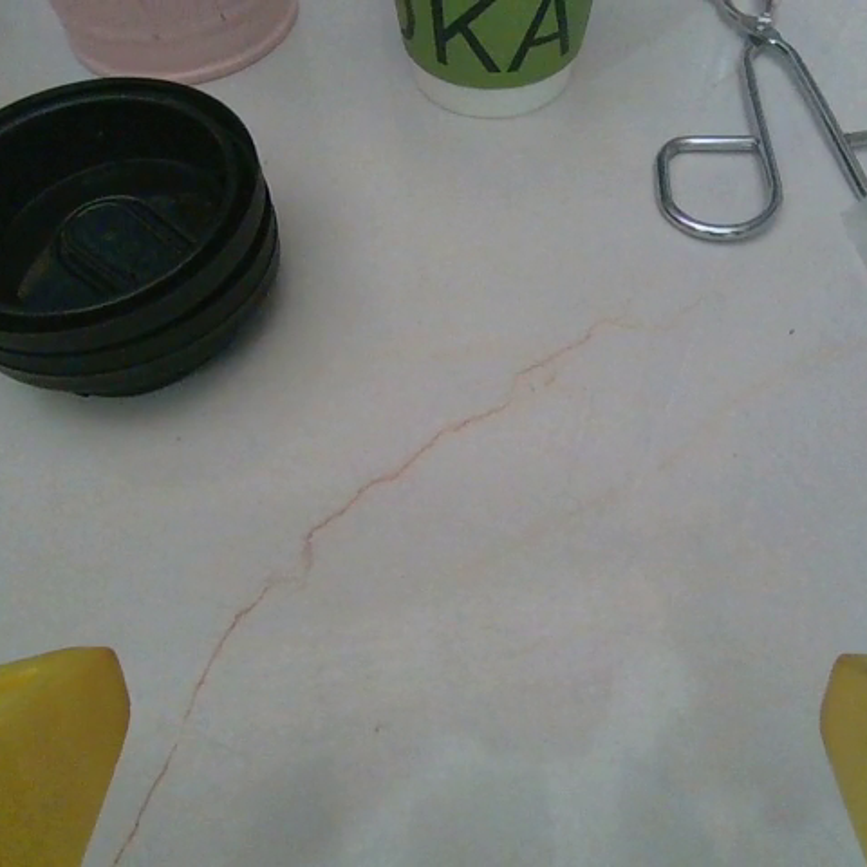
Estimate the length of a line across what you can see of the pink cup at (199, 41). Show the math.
Real size: about 7.7 cm
Endpoints: (69, 41), (280, 41)
Apparent size = 280 - 69 = 211 px
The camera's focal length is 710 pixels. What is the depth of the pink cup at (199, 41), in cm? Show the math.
Distance = focal length * real size / apparent size = 710 * 7.7 / 211 = 25.9 cm
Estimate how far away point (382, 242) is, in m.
0.227
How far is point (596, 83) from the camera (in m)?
0.264
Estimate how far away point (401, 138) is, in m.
0.251
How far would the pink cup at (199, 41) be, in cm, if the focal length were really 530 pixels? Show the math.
Distance = focal length * real size / apparent size = 530 * 7.7 / 211 = 19.3 cm
